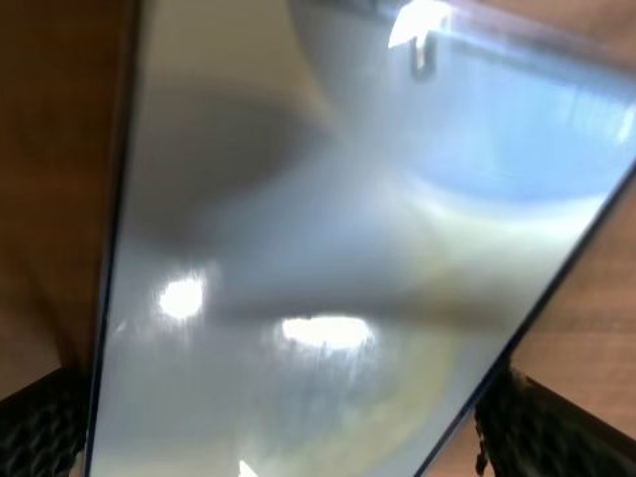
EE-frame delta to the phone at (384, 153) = 19 mm to the right; 54 mm up; 3 mm back
